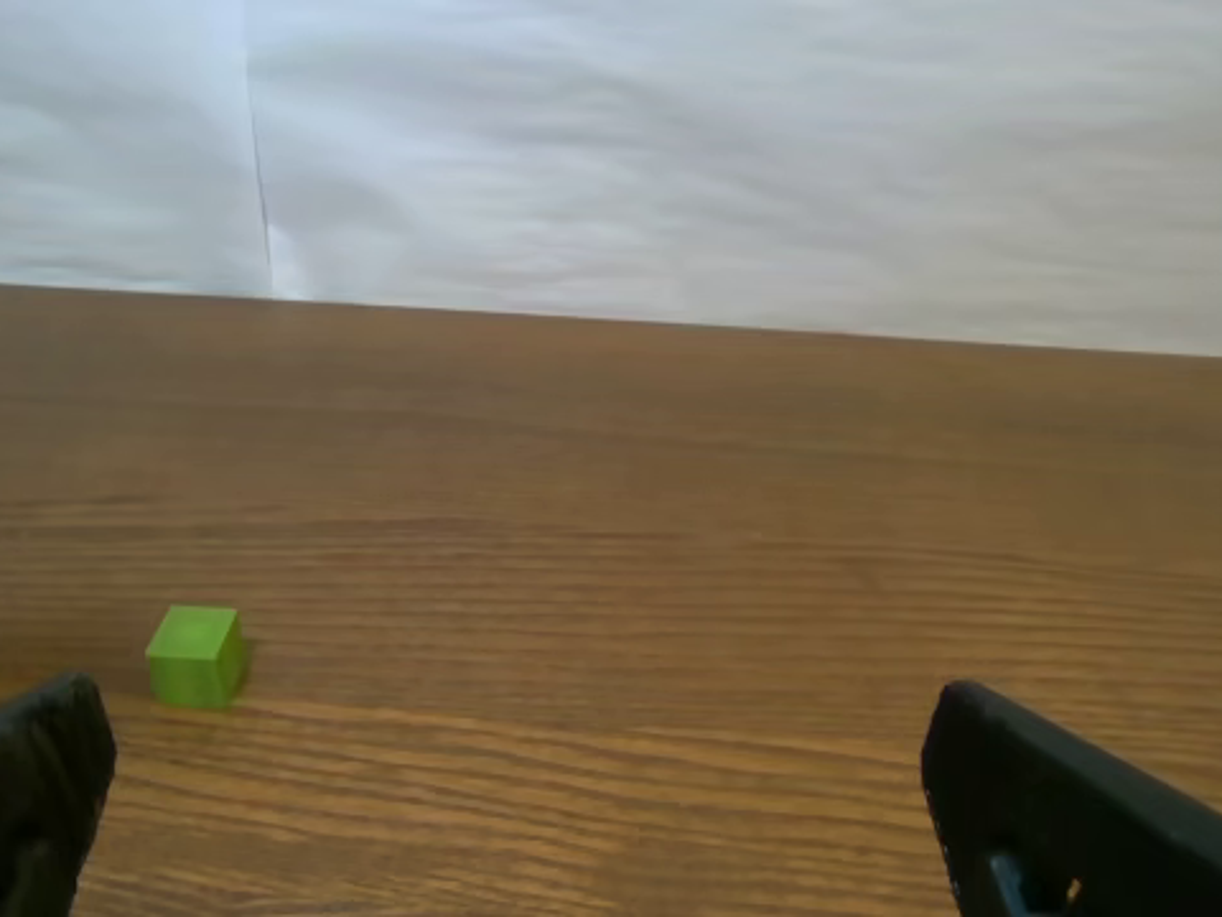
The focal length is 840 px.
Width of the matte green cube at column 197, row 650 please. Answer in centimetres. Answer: roughly 3.7 cm
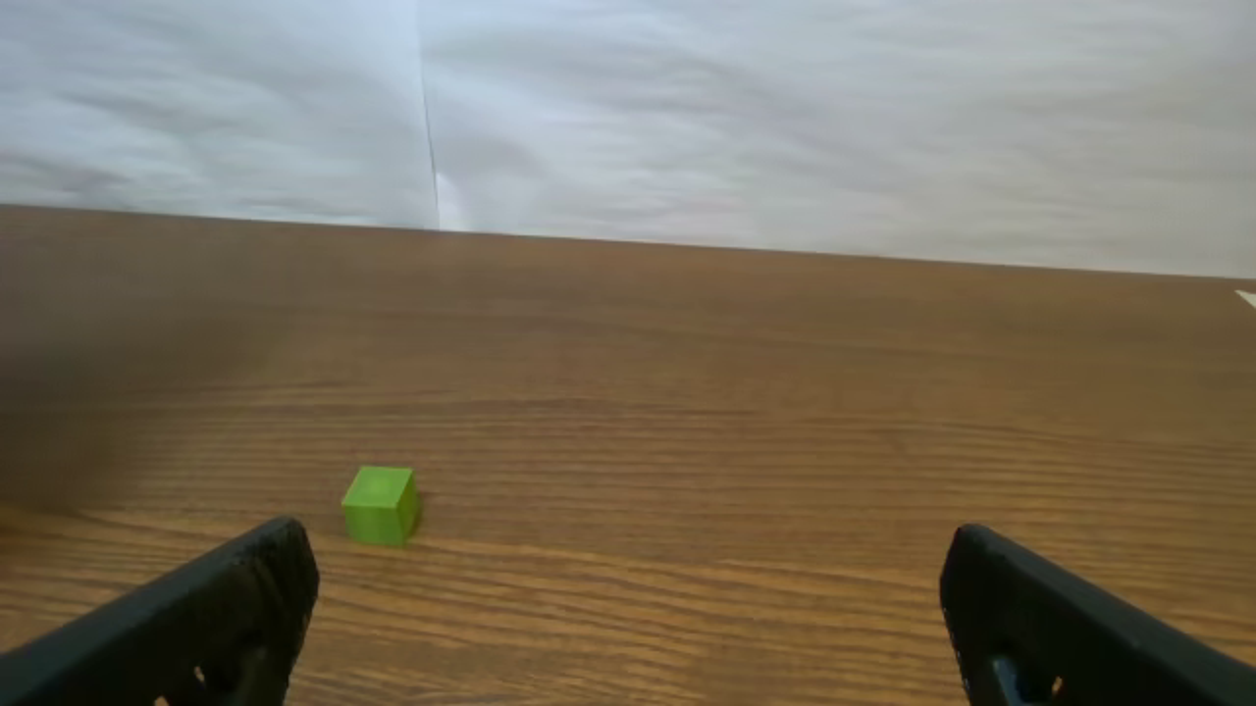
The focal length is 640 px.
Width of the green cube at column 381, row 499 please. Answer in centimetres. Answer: roughly 3.6 cm
